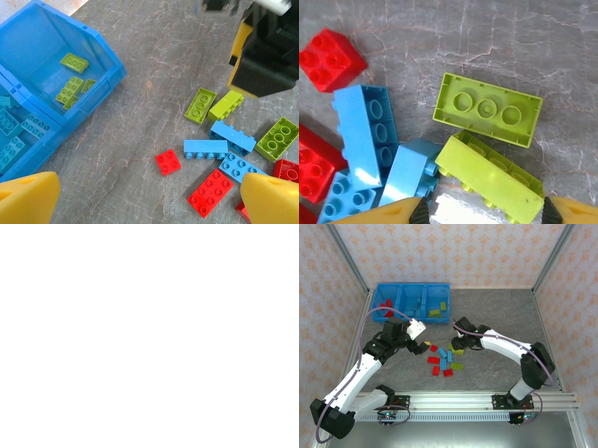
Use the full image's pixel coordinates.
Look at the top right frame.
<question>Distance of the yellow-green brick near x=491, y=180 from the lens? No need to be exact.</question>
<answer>6 in</answer>
